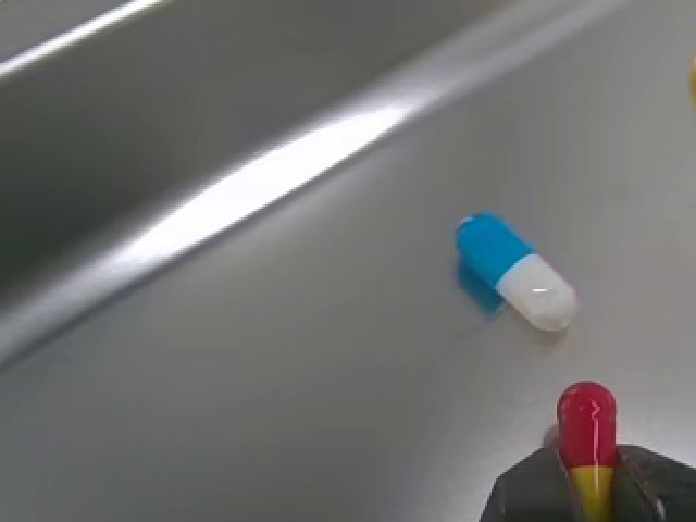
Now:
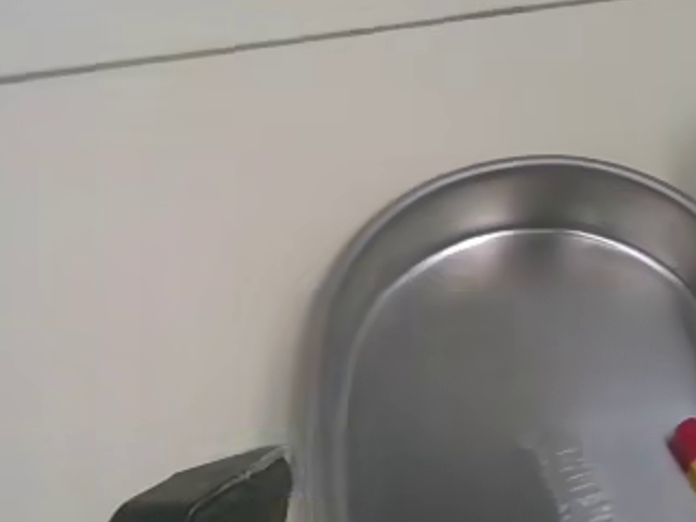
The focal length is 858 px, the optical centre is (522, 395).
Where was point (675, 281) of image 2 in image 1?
out of view
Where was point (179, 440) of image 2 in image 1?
out of view
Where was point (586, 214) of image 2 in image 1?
out of view
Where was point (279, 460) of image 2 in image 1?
on the gripper
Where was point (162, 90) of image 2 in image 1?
out of view
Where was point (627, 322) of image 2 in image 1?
out of view
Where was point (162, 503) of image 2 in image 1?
on the gripper
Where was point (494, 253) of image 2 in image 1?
out of view
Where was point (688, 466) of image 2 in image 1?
out of view
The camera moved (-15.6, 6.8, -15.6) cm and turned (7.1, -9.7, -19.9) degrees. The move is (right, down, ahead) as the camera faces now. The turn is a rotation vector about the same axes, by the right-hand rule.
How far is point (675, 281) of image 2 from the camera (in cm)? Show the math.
Same point in image 1: out of view, so can't triangulate
Depth ≈ 23.1 cm
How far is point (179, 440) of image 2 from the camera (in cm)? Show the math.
Same point in image 1: out of view, so can't triangulate
Depth ≈ 19.3 cm
